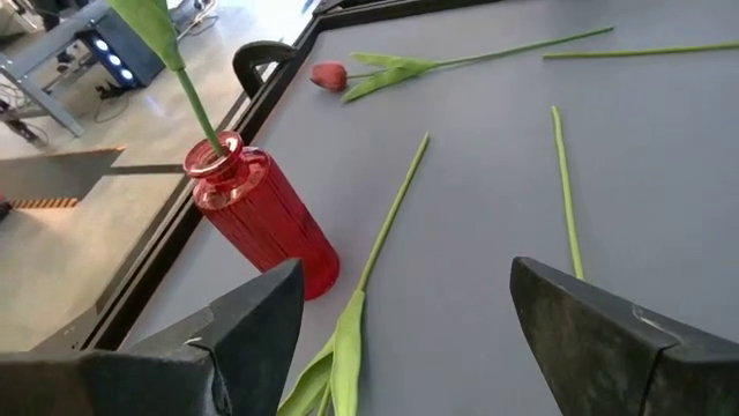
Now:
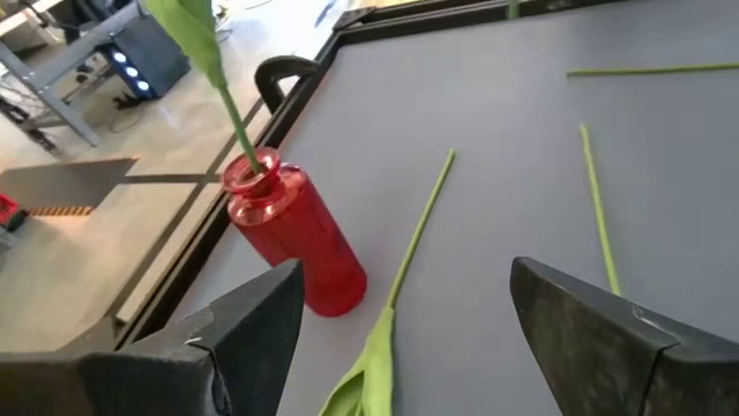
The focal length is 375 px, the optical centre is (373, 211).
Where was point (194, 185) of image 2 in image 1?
[181, 176]
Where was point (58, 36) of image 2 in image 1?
[36, 23]
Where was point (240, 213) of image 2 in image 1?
[205, 197]
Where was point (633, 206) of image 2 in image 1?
[600, 187]
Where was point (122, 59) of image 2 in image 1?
[105, 47]
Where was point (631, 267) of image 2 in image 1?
[594, 247]
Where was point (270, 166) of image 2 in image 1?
[233, 149]
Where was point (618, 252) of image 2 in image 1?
[583, 233]
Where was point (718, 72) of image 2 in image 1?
[687, 55]
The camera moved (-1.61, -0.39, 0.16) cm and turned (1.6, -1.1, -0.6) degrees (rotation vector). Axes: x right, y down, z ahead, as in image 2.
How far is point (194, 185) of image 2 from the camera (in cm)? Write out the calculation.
In image 1: (181, 176)
Lens distortion: small
Without the rotation = (181, 176) rotated by (-1.6, 1.1, 0.6) degrees = (191, 185)
Shift in x = 191 − 194 = -3 px, too small to triangulate
Depth by eye ≈ 198.4 cm
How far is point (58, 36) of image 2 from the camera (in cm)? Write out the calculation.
In image 1: (36, 23)
Lens distortion: small
Without the rotation = (36, 23) rotated by (-1.6, 1.1, 0.6) degrees = (55, 36)
Shift in x = 55 − 58 = -3 px, too small to triangulate
Depth by eye ≈ 278.4 cm
